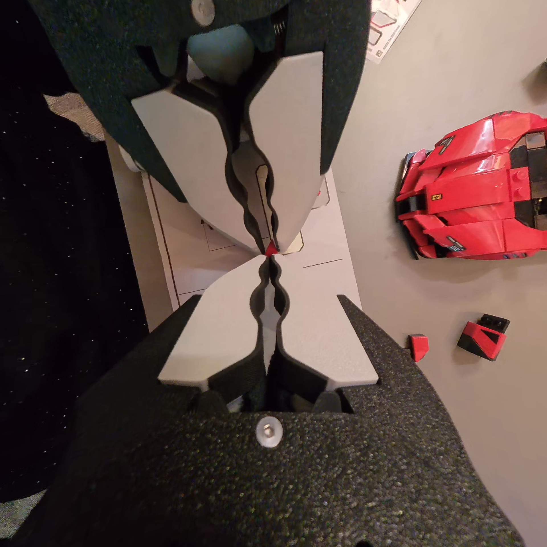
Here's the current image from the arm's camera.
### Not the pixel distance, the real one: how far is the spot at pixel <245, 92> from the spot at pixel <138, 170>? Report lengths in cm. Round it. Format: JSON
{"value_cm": 10}

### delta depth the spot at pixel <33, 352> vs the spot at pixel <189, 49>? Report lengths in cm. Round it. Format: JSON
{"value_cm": 6}

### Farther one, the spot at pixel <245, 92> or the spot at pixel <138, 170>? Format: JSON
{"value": "spot at pixel <138, 170>"}

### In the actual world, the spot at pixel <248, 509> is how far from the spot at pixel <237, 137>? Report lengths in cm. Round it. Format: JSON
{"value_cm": 12}

